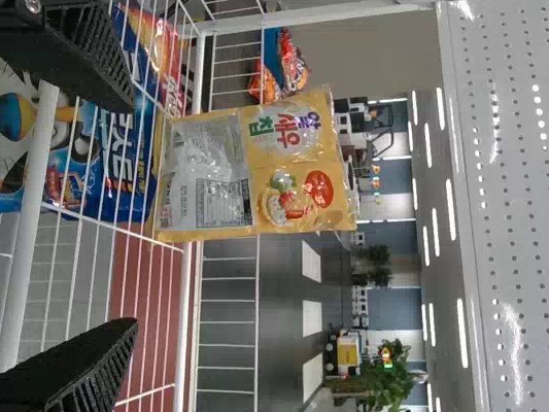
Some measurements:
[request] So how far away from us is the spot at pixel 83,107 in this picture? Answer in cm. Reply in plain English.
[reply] It's roughly 48.8 centimeters from the lens.
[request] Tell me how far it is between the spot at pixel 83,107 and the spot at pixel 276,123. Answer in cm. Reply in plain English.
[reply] Just about 22.6 centimeters.
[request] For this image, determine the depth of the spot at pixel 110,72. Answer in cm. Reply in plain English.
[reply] 14.2 centimeters from the camera.
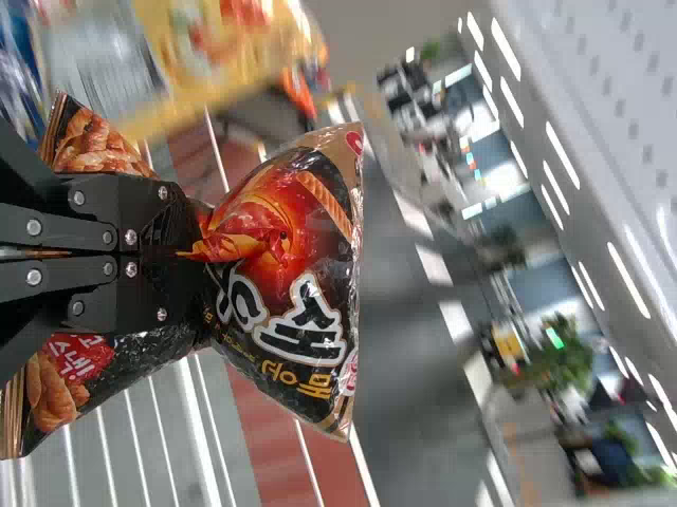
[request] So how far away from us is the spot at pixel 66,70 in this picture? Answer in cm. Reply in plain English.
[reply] It's roughly 33.4 centimeters from the lens.
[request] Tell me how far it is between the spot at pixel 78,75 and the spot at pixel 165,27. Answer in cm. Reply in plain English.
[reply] Just about 8.1 centimeters.
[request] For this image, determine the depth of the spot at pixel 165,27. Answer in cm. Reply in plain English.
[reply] 32.3 centimeters from the camera.
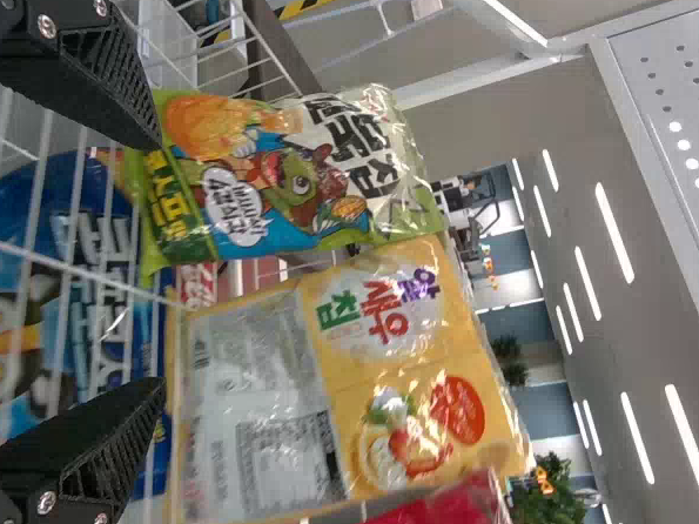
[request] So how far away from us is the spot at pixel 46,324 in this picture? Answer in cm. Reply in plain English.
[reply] It's roughly 32.7 centimeters from the lens.
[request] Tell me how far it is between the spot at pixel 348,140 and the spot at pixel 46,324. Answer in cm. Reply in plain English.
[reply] Just about 25.6 centimeters.
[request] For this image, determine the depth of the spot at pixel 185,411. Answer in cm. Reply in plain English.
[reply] 30.8 centimeters from the camera.
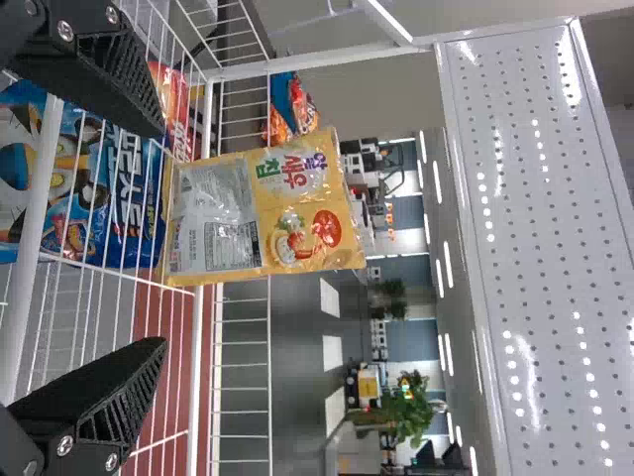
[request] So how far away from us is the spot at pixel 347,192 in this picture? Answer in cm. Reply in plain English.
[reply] It's roughly 49.2 centimeters from the lens.
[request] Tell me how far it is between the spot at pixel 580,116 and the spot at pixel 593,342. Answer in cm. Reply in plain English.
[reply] Just about 27.0 centimeters.
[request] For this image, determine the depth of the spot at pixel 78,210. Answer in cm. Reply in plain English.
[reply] 44.6 centimeters from the camera.
